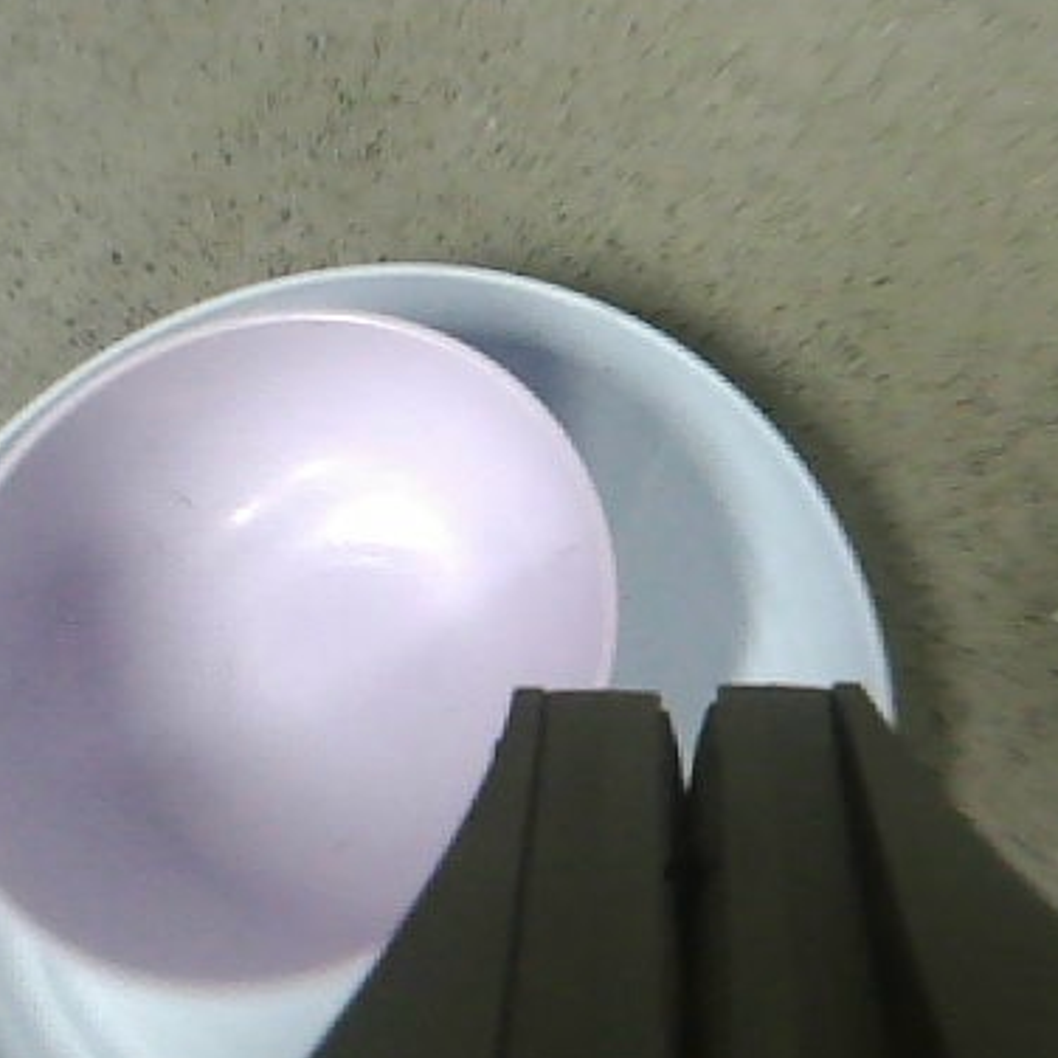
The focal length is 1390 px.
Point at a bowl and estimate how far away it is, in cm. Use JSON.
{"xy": [246, 603], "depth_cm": 32.5}
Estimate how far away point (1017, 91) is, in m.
0.393
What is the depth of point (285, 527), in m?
0.326
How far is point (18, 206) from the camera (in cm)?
38.4
